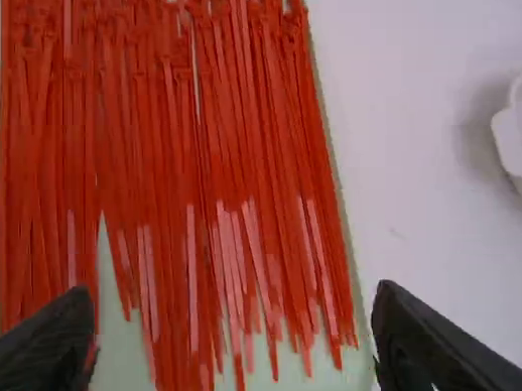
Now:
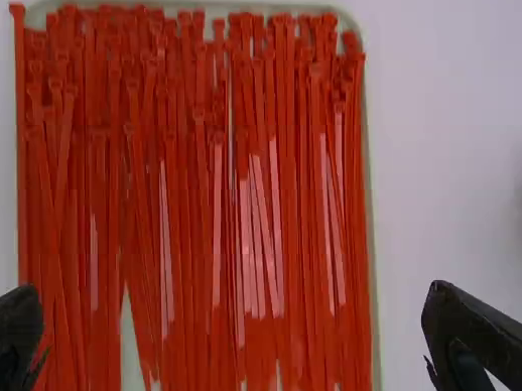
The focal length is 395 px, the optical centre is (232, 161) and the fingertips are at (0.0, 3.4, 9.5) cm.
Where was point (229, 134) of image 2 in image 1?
[194, 74]
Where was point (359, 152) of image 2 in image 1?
[312, 85]
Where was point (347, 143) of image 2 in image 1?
[300, 75]
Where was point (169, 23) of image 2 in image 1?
out of view
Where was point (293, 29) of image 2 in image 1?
out of view
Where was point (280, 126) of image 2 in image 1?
[239, 65]
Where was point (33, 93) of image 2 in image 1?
[16, 36]
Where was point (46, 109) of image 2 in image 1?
[28, 49]
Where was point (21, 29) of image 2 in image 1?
out of view
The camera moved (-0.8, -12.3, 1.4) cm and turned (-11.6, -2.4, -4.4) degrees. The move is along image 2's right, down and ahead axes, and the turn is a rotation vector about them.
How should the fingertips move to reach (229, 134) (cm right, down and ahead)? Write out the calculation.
In image 1: (194, 74)
Lens distortion: small
Without the rotation = (194, 74) rotated by (11.6, 2.4, 4.4) degrees = (219, -17)
Disparity in y = -17 - 134 = -151 px
Pixels from centre = -17 - 161 = -178 px
Depth = (focal length * move down - pixels from centre * move ahead) / disparity = (395 * (-12.3) - (-178) * 1.4) / (-151) = (-4858.5 - (-249.2)) / (-151) = -4609.3 / (-151) = 30.5 cm
Right of the camera = (x - centre x) * depth / focal length = (229 - 232) * 30.5 / 395 = -0.2 cm
Down from the camera = (y - centre y) * depth / focal length = (134 - 161) * 30.5 / 395 = -2.1 cm
Offset = (right, down, depth) - fingertips = (-0.2, -2.1, 30.5) - (0.0, 3.4, 9.5) = (-0.2, -5.5, 21.0) cm
Between the fingers? no
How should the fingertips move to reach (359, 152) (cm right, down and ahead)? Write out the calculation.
In image 1: (312, 85)
Lens distortion: small
Without the rotation = (312, 85) rotated by (11.6, 2.4, 4.4) degrees = (344, 4)
Disparity in y = 4 - 152 = -148 px
Pixels from centre = 4 - 161 = -157 px
Depth = (focal length * move down - pixels from centre * move ahead) / disparity = (395 * (-12.3) - (-157) * 1.4) / (-148) = (-4858.5 - (-219.8)) / (-148) = -4638.7 / (-148) = 31.3 cm
Right of the camera = (x - centre x) * depth / focal length = (359 - 232) * 31.3 / 395 = 10.1 cm
Down from the camera = (y - centre y) * depth / focal length = (152 - 161) * 31.3 / 395 = -0.7 cm
Offset = (right, down, depth) - fingertips = (10.1, -0.7, 31.3) - (0.0, 3.4, 9.5) = (10.1, -4.1, 21.8) cm
Between the fingers? no
